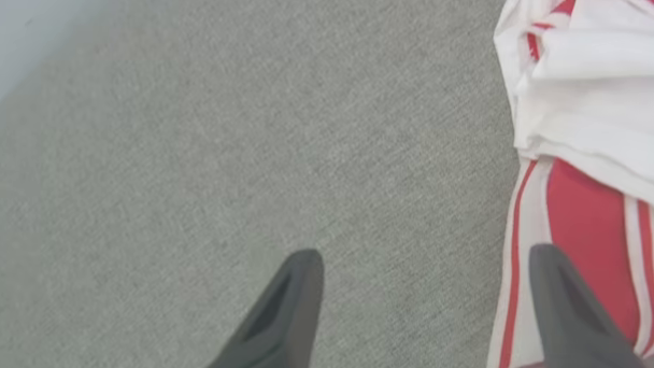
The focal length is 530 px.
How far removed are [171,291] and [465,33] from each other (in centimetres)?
19.7

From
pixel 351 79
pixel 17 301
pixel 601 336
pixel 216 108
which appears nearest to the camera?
pixel 601 336

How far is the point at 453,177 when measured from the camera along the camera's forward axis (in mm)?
234

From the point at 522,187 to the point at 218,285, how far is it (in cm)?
16.0

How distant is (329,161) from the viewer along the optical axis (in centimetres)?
26.7

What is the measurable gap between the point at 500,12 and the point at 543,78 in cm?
6.5

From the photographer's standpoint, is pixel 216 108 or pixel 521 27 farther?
pixel 216 108

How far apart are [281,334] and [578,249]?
12.7cm

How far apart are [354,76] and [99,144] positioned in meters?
0.170

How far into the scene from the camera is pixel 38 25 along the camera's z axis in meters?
0.562

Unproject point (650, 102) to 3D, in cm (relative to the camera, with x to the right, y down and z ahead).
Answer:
(11.4, -3.0, 17.1)

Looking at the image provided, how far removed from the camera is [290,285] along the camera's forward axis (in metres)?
0.097

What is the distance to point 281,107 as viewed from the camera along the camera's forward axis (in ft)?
0.957

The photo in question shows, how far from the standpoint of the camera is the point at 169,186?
313 mm

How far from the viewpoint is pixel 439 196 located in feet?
0.772

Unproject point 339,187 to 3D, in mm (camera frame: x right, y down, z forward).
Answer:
(7, 1, 261)

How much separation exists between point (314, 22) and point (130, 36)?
0.141m

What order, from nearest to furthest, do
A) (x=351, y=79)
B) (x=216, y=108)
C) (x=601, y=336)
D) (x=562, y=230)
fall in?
1. (x=601, y=336)
2. (x=562, y=230)
3. (x=351, y=79)
4. (x=216, y=108)

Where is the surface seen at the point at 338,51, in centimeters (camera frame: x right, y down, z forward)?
(0.7, -6.9, 28.5)

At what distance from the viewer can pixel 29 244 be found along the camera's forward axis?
360mm

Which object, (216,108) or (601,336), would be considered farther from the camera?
(216,108)

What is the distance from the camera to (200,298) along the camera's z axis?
28.2 centimetres

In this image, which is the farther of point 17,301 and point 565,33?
point 17,301
